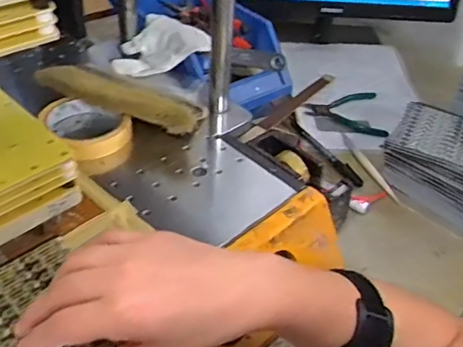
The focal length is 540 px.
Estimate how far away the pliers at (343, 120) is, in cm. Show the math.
Edge pixels: (304, 106), (388, 135)
True size across the view ≈ 13.1 cm
Size in the image = sqrt((388 - 304)^2 + (135 - 106)^2) = 89 px
Distance = focal length * true size / size in the image = 540 * 13.1 / 89 = 79.5 cm
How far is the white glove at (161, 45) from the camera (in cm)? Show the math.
Edge pixels: (114, 72), (201, 30)
True size across the view ≈ 12.8 cm
Size in the image = sqrt((201 - 114)^2 + (72 - 30)^2) = 97 px
Distance = focal length * true size / size in the image = 540 * 12.8 / 97 = 71.3 cm
